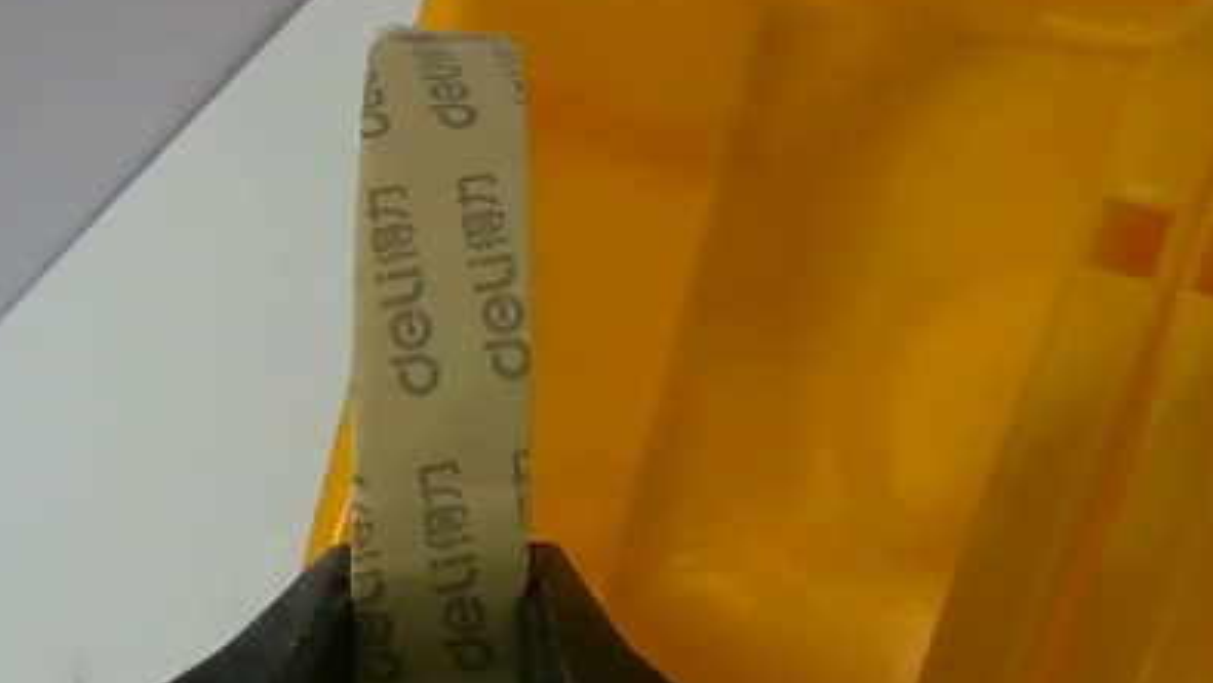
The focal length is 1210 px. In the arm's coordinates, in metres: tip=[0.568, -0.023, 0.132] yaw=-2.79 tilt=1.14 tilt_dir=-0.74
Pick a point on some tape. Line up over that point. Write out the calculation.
Tape: pixel (438, 530)
Where the gripper would land: (857, 549)
Offset right in the picture ≈ 0.019 m, after correcting for the viewing angle (in raw pixels, the point is left of the landing spot)
Offset up in the picture ≈ 0.006 m
Picture right, in the arm's axes = (cos(yaw), sin(yaw)) = (cos(-2.79), sin(-2.79)) = (-0.939, -0.344)
Picture up, in the arm's axes = (-sin(yaw), cos(yaw)) = (0.344, -0.939)
Move = offset right · picture right + offset up · picture up = 0.019 · (-0.939, -0.344) + 0.006 · (0.344, -0.939) = (-0.016, -0.012) m
Target = tip + move = (0.568, -0.023) + (-0.016, -0.012) = (0.552, -0.035) m
Distance to move = √((-0.016)² + (-0.012)²) = 0.02000 m
Lined up before the move (within 0.02 m)? 0.02000 ≥ 0.02, so no
